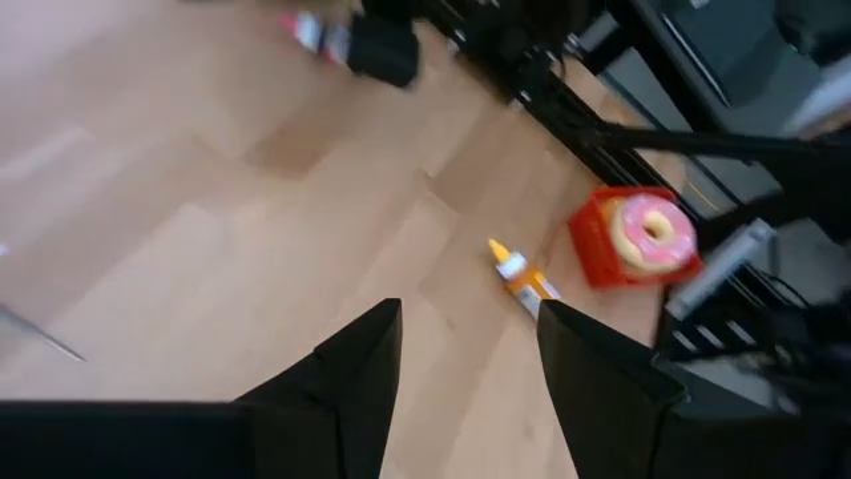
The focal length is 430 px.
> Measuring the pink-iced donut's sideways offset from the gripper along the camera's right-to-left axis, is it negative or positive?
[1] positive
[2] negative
[2] negative
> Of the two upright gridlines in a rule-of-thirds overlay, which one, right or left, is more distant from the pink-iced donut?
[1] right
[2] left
[2] left
